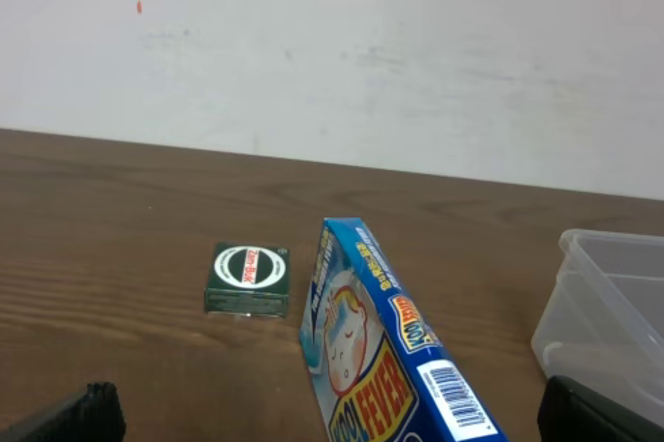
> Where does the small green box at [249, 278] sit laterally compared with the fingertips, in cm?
Roughly 5.4 cm to the left for the small green box at [249, 278].
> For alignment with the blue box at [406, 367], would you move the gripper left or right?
That's right.
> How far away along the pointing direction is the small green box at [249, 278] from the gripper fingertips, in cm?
22.3 cm along the approach axis.
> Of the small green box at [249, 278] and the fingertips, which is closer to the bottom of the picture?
The fingertips are closer to the bottom edge than the small green box at [249, 278].
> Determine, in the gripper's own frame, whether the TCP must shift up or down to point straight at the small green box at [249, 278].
To aim directly at the small green box at [249, 278], the end effector must shift, in its own frame, down.
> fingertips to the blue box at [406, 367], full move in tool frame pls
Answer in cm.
The TCP reaches the blue box at [406, 367] after a tool-frame translation of 3.6 cm to the right, 5.2 cm down and 7.0 cm forward.
